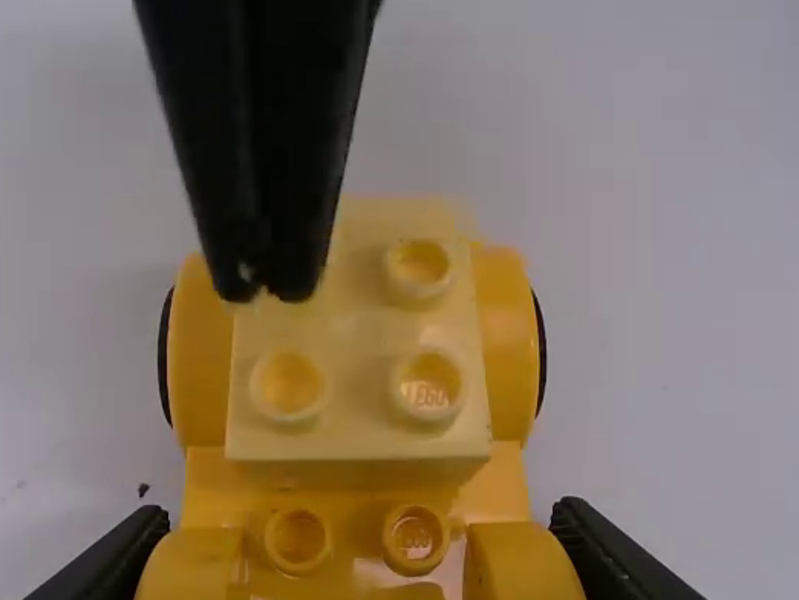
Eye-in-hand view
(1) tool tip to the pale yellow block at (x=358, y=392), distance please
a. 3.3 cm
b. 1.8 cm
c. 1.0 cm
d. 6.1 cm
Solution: a.
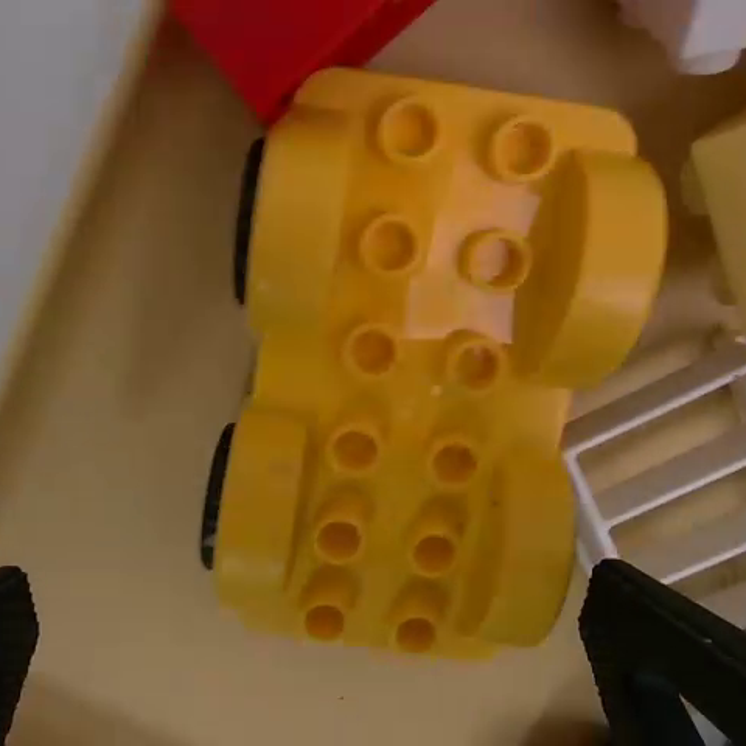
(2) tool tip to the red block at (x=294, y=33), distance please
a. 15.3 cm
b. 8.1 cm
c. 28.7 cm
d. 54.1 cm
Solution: b.
